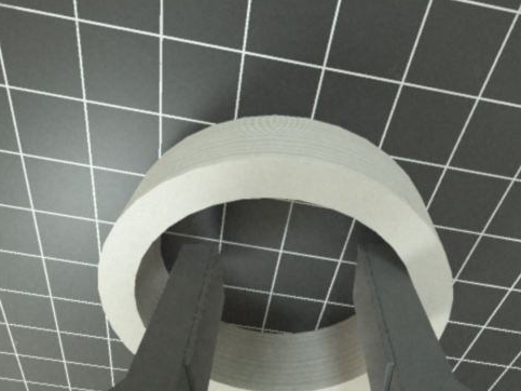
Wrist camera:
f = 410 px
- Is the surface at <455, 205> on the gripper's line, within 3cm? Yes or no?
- No
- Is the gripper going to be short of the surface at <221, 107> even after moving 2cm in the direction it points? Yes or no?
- No
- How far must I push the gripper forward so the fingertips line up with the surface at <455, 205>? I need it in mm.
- About 8mm
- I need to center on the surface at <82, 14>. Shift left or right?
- Left
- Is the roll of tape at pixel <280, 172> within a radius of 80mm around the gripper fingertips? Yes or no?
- Yes
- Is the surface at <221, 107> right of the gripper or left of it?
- Left
